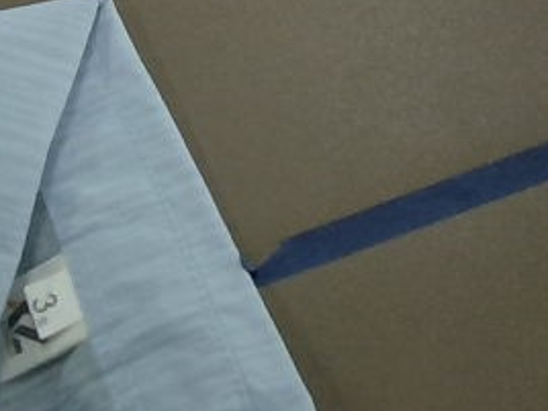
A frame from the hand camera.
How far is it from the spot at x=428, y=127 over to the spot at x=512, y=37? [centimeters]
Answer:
Around 3.6 centimeters, point to point.
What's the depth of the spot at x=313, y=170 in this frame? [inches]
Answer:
Estimated at 9.7 inches.
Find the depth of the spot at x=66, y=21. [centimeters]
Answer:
I'd say 27.7 centimeters.
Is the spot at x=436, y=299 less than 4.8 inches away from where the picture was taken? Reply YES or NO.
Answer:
NO
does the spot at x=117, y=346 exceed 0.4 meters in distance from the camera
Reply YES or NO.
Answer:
NO
